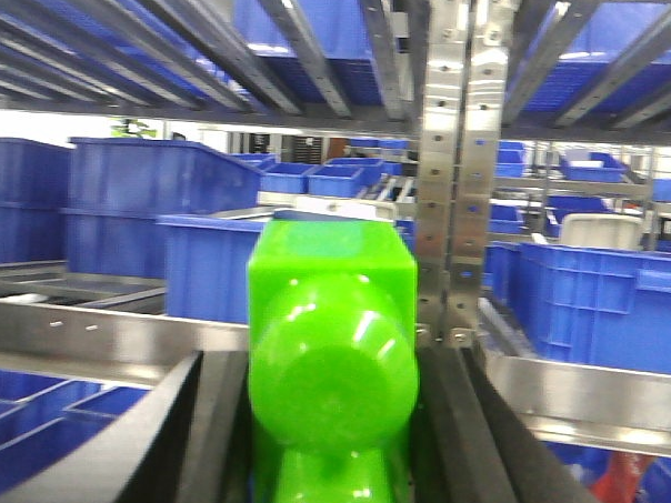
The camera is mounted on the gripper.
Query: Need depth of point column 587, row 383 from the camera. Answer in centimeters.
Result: ~71.6 centimeters
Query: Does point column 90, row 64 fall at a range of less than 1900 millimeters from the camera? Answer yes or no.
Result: yes
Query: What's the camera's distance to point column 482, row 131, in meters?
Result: ~0.814 meters
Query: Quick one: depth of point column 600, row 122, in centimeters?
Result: ~147.1 centimeters
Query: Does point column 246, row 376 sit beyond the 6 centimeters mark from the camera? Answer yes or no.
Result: yes
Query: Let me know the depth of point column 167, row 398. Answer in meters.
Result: ~0.094 meters
